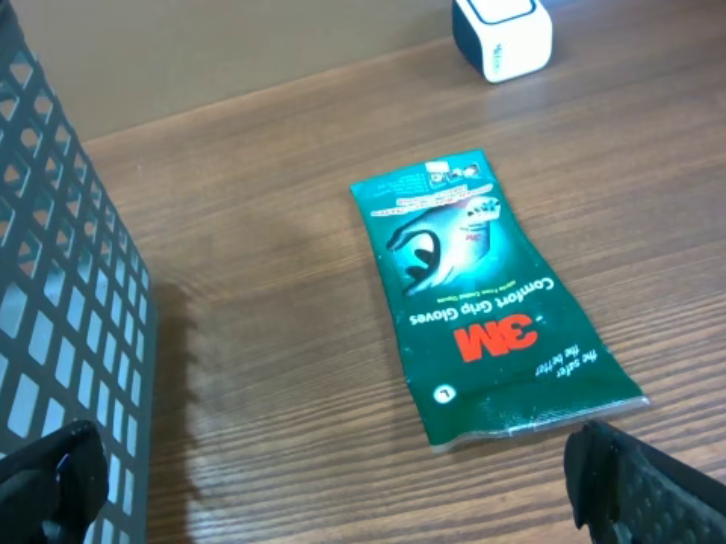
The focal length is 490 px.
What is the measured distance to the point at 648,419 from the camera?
32.4cm

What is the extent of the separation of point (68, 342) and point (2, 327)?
0.06m

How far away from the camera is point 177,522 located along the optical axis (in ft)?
1.06

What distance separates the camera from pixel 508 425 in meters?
0.32

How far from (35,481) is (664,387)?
368 millimetres

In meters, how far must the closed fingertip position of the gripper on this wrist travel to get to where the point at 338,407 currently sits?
0.27

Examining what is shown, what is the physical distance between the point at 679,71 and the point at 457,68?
0.820 feet

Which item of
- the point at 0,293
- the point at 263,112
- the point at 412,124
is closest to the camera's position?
the point at 0,293

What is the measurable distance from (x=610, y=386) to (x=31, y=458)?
1.109 ft

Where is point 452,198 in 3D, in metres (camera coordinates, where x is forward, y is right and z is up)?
(0.465, 0.084, 0.069)

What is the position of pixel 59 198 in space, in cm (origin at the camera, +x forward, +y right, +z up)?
(28.1, -17.9, 4.3)

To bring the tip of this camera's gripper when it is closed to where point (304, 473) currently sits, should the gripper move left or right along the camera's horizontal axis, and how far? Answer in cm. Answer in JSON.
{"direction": "left", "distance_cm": 3.5}

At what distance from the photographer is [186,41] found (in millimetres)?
622

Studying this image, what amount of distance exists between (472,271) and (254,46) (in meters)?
0.45

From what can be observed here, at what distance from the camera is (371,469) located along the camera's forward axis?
0.33 metres

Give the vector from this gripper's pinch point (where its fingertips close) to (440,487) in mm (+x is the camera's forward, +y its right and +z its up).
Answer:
(220, 55, -104)

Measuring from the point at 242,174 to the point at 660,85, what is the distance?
1.567 ft

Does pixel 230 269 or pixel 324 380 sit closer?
pixel 324 380

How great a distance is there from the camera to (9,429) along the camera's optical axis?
19.3 centimetres

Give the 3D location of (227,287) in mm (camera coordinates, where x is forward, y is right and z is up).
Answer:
(452, -126, -15)

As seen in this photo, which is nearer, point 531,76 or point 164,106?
point 531,76

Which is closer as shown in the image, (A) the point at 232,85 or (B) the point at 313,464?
(B) the point at 313,464

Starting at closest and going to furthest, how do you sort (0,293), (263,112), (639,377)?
(0,293)
(639,377)
(263,112)

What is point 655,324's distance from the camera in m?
0.37

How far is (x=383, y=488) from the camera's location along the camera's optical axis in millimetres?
319

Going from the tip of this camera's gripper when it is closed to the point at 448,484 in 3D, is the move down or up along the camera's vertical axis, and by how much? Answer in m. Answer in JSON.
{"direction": "down", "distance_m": 0.102}

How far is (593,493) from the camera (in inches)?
3.61
